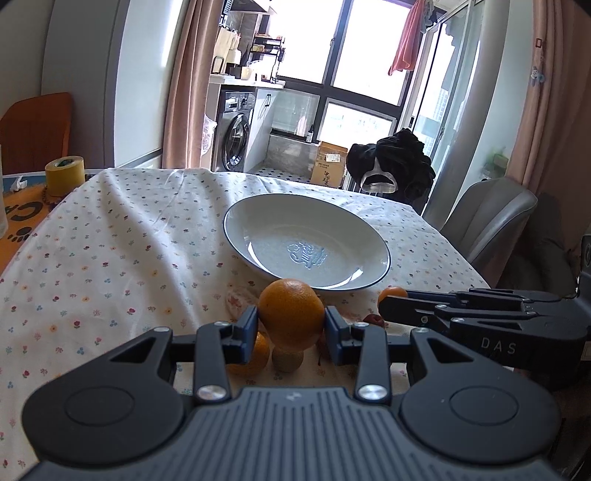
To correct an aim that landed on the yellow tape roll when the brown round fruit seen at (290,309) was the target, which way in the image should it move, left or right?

right

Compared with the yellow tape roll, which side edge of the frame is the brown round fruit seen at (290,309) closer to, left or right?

right

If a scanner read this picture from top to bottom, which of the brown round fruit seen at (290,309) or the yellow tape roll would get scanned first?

the yellow tape roll

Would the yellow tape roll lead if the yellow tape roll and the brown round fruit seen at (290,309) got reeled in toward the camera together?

no

